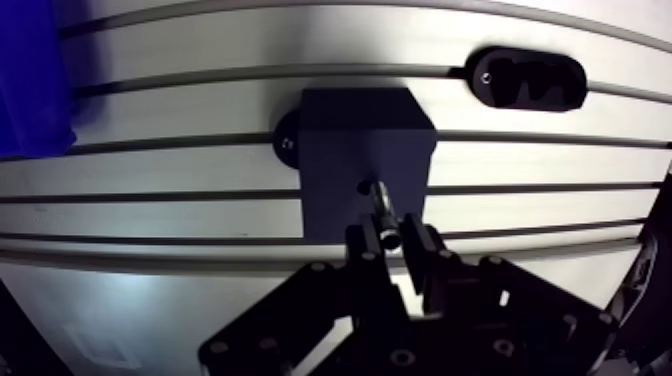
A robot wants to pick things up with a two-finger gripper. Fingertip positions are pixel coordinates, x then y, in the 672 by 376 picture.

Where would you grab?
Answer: [[525, 119], [536, 47]]

